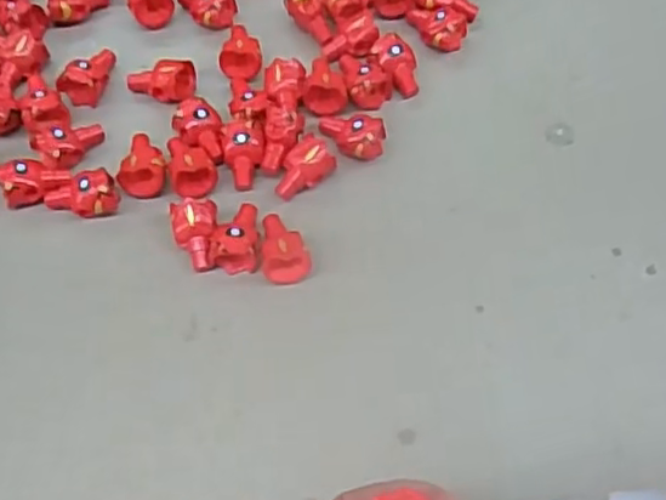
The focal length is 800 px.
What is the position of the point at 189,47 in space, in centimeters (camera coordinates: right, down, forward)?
(-6.1, -8.6, 33.7)

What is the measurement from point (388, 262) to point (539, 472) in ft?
0.287

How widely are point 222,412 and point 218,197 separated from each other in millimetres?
80

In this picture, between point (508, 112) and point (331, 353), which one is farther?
point (508, 112)

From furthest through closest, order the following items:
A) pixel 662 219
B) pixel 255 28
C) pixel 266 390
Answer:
pixel 255 28 → pixel 662 219 → pixel 266 390

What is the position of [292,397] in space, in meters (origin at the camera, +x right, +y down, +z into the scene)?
(-0.013, 0.050, 0.268)

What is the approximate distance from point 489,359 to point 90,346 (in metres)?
0.137

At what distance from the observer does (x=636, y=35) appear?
0.331 m

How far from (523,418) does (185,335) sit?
4.63 inches

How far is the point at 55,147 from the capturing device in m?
0.293

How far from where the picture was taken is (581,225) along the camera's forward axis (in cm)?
29.6

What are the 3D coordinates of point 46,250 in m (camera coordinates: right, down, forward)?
(-0.105, 0.000, 0.290)

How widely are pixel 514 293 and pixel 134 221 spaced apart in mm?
142

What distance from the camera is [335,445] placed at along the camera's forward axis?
0.852 ft

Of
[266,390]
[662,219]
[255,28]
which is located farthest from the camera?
[255,28]

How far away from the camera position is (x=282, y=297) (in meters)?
0.284

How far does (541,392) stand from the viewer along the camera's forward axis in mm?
266

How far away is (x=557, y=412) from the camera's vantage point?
0.262m

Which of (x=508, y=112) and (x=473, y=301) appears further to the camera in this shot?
(x=508, y=112)

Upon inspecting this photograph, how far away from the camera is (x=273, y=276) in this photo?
0.280 meters

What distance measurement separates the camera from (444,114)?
317 mm

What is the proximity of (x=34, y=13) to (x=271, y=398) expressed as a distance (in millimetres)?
189
